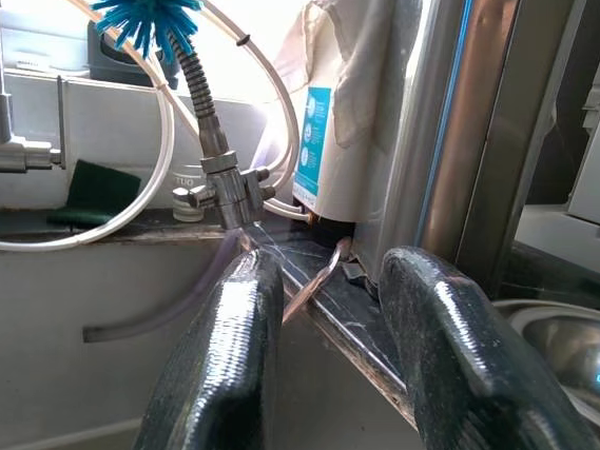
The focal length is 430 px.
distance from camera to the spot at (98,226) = 15.7 in.
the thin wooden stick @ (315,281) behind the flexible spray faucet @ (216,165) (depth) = 2.1 in.
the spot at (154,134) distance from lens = 17.1 in.
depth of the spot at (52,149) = 14.5 in.
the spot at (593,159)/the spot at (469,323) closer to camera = The spot at (469,323).
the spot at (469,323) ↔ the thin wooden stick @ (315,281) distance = 10.7 in.
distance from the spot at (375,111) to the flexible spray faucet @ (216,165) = 6.0 in.
